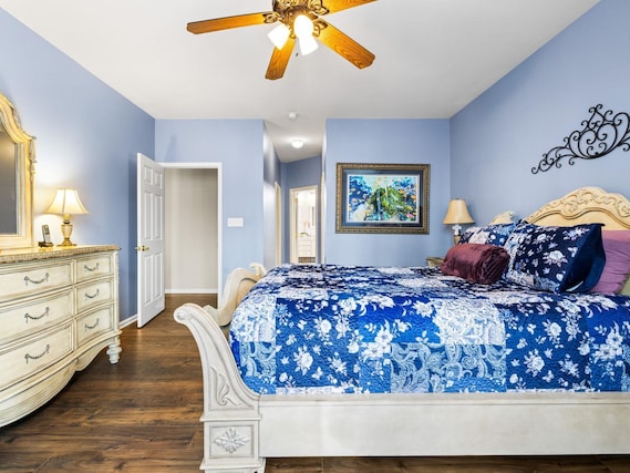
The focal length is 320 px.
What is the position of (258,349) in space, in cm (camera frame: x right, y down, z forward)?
(-24, 48, 138)

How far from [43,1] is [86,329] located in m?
2.21

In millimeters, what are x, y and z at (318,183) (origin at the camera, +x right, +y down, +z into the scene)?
(67, -1079, 6566)

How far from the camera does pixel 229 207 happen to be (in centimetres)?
436

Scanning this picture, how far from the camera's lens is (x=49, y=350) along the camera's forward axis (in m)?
1.92

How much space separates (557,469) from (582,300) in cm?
78

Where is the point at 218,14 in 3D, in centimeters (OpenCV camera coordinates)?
(-66, -153, 224)

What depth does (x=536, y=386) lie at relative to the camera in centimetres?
139

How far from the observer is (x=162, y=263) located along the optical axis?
4296 mm

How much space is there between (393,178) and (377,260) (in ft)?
3.67

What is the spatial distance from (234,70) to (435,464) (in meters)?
3.26

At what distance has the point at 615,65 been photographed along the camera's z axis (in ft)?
6.56

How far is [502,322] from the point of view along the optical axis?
1.38 metres

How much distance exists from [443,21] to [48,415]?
357 centimetres

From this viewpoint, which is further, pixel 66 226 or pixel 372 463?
pixel 66 226

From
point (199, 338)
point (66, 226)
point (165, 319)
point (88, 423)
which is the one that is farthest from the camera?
point (165, 319)

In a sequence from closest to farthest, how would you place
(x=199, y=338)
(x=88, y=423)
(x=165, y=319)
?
(x=199, y=338) < (x=88, y=423) < (x=165, y=319)

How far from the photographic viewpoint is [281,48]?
1954mm

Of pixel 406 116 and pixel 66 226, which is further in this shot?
pixel 406 116

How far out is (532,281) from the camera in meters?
1.77

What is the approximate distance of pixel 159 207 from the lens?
4.22 meters

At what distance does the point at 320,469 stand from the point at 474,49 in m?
3.12
